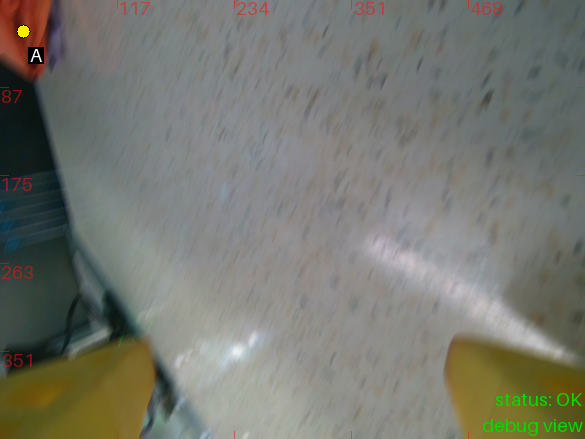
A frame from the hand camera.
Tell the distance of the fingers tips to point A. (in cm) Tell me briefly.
Right now, point A is 37.2 centimeters from the gripper tips.
